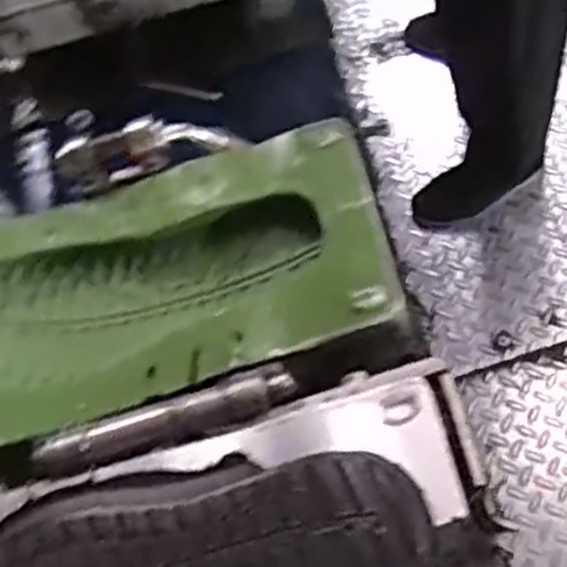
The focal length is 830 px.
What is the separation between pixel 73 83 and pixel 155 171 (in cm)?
30.4

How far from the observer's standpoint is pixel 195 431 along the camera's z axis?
53.8 cm

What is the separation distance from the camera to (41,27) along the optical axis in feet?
2.458

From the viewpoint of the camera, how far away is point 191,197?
61.9cm

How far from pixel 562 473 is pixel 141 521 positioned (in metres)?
0.891

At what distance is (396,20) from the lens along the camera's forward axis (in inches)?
64.13

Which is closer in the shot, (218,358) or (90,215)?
(218,358)

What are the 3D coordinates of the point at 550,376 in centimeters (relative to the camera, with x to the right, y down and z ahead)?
(41.6, 14.6, 126.6)

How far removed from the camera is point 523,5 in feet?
3.283

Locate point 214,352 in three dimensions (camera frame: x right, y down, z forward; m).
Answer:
(-0.042, 0.043, 0.566)

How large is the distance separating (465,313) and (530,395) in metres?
0.167

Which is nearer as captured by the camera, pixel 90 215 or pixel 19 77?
pixel 90 215

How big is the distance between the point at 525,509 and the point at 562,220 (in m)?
0.481

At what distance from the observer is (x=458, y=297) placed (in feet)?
4.432

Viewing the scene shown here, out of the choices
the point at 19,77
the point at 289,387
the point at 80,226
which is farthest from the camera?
the point at 19,77

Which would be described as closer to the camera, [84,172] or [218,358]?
[218,358]

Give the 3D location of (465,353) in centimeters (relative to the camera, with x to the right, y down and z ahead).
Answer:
(28.9, 11.0, 130.5)

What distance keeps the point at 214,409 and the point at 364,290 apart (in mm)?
118

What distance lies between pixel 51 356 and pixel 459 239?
91.6 cm

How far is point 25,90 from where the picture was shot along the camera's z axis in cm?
89.7

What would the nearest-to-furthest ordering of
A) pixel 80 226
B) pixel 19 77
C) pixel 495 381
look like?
pixel 80 226
pixel 19 77
pixel 495 381

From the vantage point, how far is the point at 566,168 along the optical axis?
1.413m

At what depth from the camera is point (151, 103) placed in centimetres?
89.2
